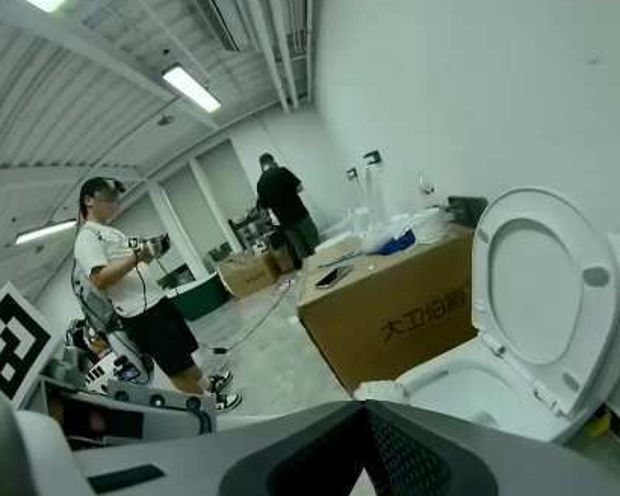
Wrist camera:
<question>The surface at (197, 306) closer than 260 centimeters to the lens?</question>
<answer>no</answer>
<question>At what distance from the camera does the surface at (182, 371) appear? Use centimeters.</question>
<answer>129.6</answer>
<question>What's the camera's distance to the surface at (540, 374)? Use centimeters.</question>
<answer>26.1</answer>
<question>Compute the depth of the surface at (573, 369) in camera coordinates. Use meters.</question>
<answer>0.177</answer>
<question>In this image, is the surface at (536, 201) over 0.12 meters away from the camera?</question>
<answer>yes</answer>
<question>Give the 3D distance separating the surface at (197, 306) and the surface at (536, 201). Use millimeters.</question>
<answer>4177</answer>
